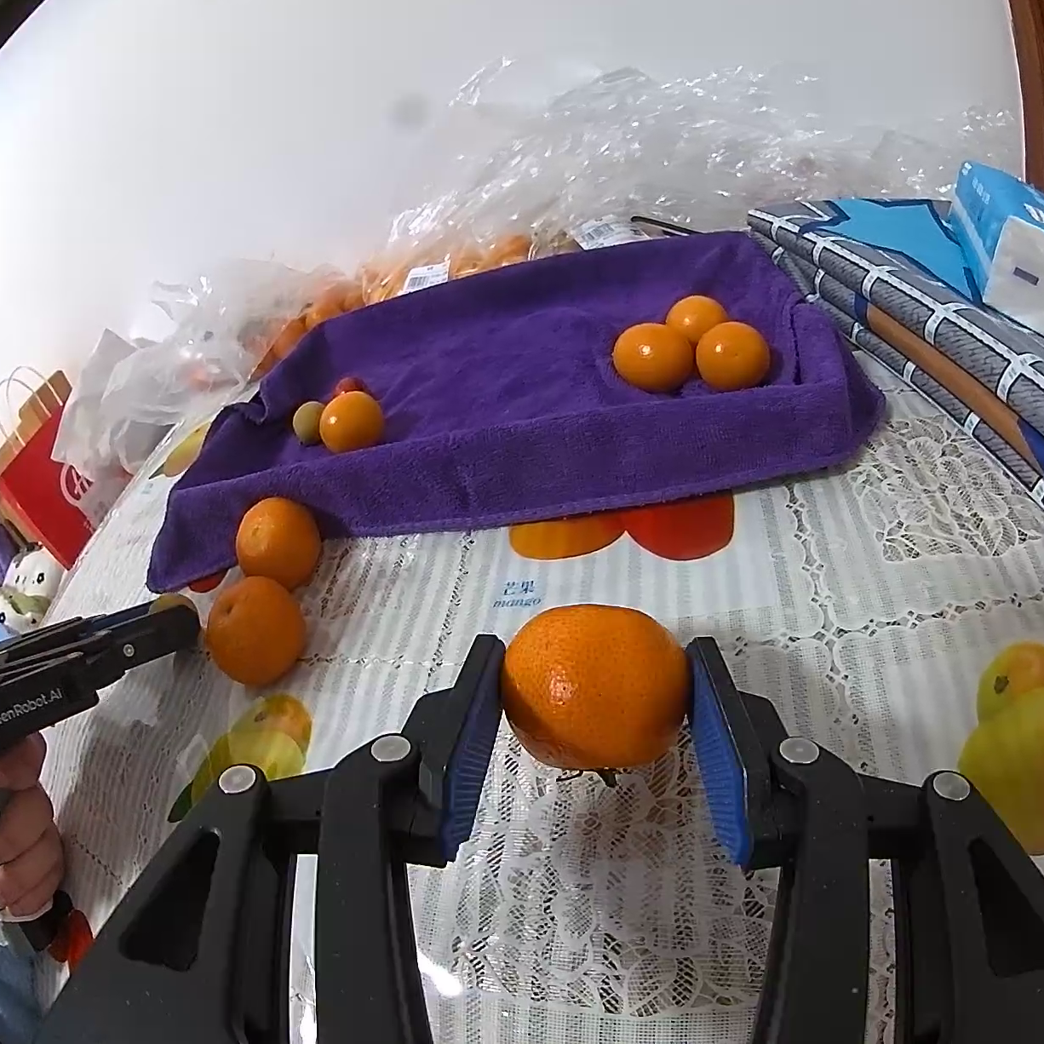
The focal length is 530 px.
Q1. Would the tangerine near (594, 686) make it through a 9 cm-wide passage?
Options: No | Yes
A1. Yes

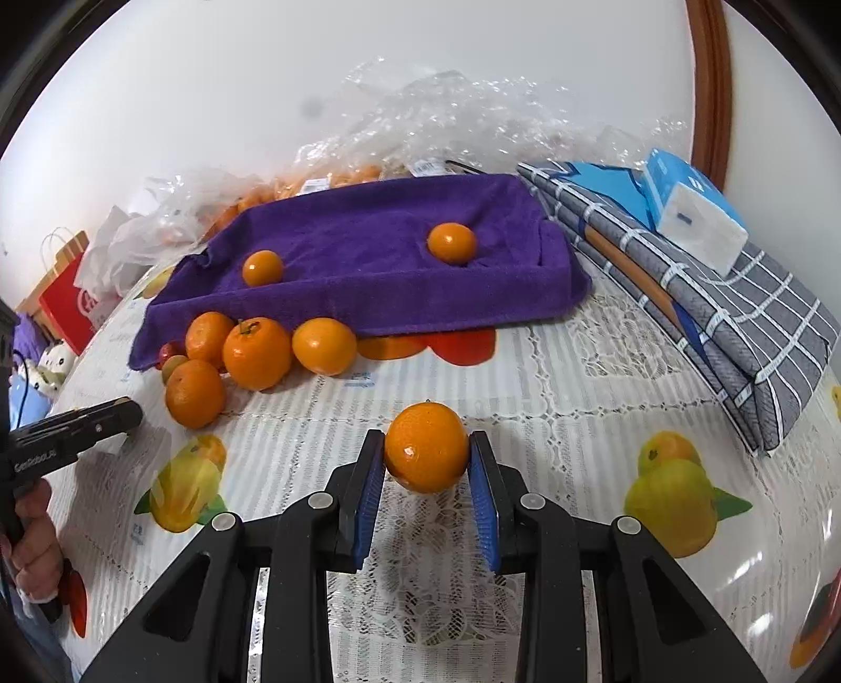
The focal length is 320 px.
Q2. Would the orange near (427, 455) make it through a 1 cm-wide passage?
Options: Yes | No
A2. No

